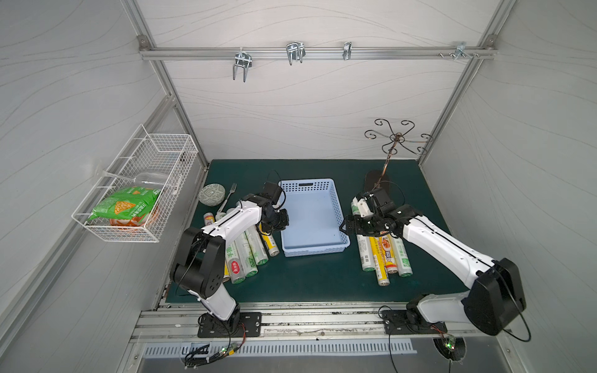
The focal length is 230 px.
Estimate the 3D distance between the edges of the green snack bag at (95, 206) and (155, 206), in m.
0.122
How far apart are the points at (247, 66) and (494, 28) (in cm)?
85.4
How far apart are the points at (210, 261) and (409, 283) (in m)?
0.723
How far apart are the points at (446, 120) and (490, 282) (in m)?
0.852
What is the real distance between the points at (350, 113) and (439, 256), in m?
0.718
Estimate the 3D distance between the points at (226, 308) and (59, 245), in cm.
40.5
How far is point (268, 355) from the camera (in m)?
0.698
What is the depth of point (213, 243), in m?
0.464
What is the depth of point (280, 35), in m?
0.796
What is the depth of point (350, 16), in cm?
75.6
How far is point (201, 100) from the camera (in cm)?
97.8
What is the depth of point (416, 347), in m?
0.712
